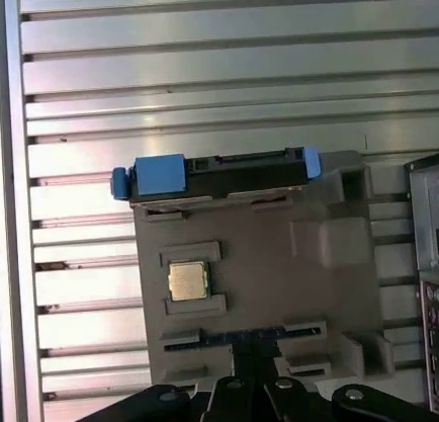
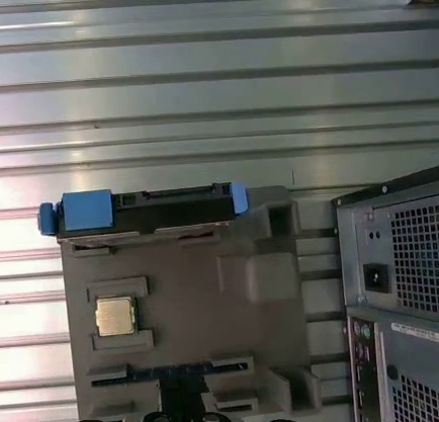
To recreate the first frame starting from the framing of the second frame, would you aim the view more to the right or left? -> Left.
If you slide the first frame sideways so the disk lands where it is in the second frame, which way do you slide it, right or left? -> Left.
